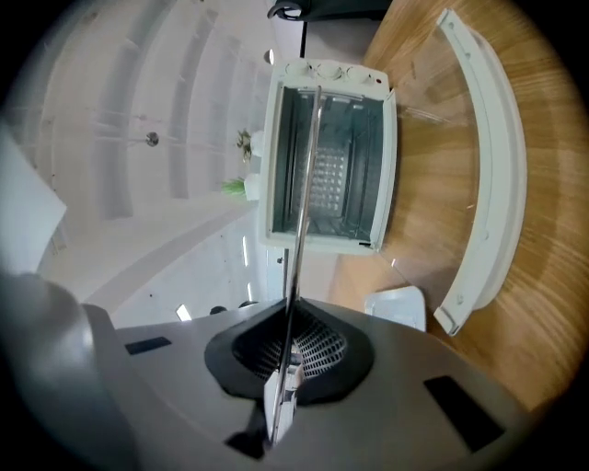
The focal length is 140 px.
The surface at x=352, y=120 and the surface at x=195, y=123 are 3.90 metres apart.
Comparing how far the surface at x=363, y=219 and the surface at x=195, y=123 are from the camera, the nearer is the surface at x=363, y=219.
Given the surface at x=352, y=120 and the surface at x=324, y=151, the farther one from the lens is the surface at x=324, y=151.
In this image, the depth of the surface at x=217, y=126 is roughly 3.07 metres.
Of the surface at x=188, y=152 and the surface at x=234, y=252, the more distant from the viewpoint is the surface at x=234, y=252.
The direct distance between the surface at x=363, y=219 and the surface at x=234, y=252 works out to 5.63 metres.
